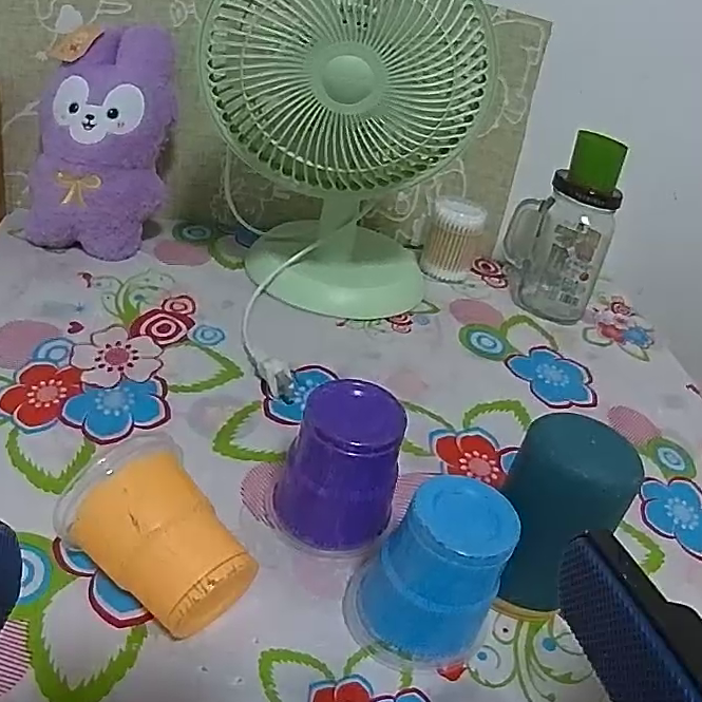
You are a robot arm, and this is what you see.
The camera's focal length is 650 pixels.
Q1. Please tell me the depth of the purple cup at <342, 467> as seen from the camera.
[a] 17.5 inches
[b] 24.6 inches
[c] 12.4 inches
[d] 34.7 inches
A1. [c] 12.4 inches

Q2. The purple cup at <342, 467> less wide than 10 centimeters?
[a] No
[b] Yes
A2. [b] Yes

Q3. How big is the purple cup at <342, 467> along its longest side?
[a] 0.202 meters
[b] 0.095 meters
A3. [b] 0.095 meters

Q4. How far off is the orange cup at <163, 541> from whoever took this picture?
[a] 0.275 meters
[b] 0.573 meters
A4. [a] 0.275 meters

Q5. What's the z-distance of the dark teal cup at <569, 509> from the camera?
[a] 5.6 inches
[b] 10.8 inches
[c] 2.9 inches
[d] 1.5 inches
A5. [b] 10.8 inches

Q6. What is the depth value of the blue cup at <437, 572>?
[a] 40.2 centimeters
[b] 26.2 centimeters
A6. [b] 26.2 centimeters

